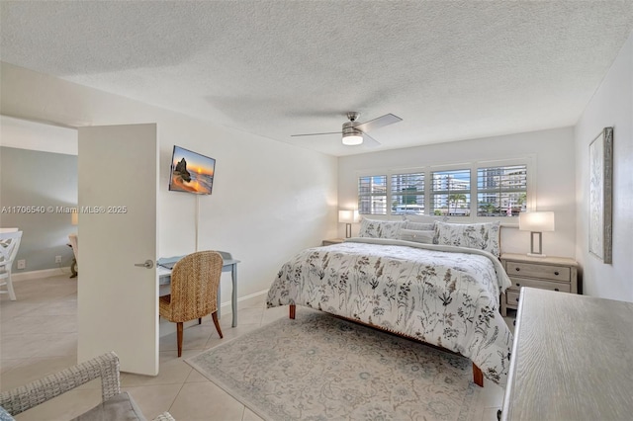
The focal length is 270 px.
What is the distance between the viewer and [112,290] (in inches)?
87.5

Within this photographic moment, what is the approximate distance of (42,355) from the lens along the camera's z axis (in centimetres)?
244

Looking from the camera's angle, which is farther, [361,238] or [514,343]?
[361,238]

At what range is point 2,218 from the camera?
183 inches

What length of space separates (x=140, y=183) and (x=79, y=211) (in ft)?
2.00

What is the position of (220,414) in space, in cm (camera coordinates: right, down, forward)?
(-62, 132, 177)

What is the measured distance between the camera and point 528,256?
140 inches

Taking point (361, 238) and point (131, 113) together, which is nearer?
point (131, 113)

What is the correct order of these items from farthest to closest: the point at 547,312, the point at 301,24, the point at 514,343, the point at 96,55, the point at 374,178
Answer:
the point at 374,178 → the point at 96,55 → the point at 301,24 → the point at 547,312 → the point at 514,343

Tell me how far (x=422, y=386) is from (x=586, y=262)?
240 centimetres

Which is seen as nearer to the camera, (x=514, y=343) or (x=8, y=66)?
(x=514, y=343)

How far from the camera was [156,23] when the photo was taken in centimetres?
159

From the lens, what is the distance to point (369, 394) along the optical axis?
1.94m

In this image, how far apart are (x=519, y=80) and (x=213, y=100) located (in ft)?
8.98

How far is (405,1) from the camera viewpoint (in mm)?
1404

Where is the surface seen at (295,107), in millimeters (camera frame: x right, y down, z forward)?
(-224, -1088, 2887)

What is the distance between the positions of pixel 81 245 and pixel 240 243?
178 centimetres

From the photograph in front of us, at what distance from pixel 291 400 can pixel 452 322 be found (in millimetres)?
1356

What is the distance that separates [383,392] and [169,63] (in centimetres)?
287

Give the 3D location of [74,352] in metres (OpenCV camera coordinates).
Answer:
(-2.21, 1.30, 2.51)

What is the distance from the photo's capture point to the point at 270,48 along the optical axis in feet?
6.03

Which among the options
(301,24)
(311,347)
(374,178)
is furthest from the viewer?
(374,178)

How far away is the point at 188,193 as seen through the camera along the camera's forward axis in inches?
125
